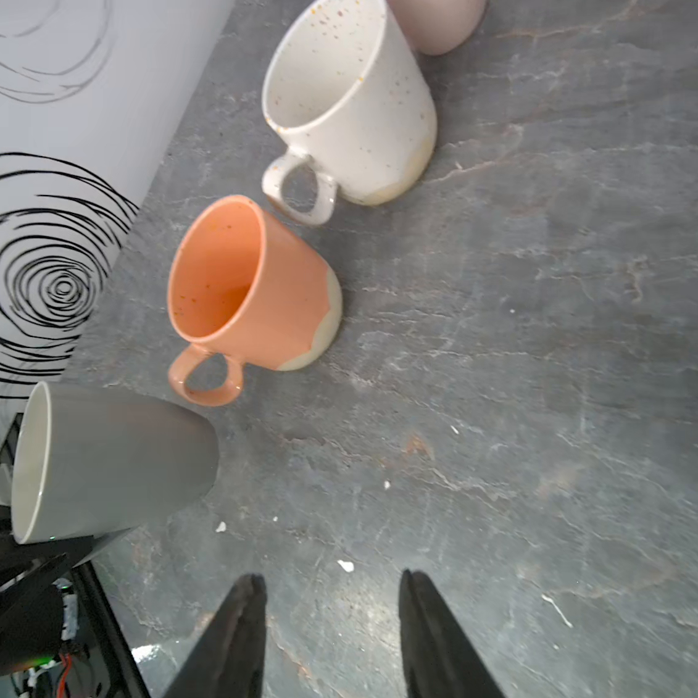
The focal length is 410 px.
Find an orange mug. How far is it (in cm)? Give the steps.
Pixel: (268, 316)
Edges: (173, 388), (299, 238)
Apparent size = sqrt((299 - 173)^2 + (388 - 238)^2) = 196 px
Real size ≈ 11.8 cm
Distance = focal length * real size / apparent size = 410 * 11.8 / 196 = 24.7 cm
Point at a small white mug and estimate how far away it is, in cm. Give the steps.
Pixel: (363, 129)
Edges: (271, 126), (421, 75)
Apparent size = sqrt((421 - 271)^2 + (126 - 75)^2) = 158 px
Real size ≈ 9.5 cm
Distance = focal length * real size / apparent size = 410 * 9.5 / 158 = 24.7 cm
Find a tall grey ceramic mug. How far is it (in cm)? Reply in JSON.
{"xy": [116, 455], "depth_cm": 23.0}
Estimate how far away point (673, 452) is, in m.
0.183
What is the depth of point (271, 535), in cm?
29.7
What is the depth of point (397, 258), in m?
0.293
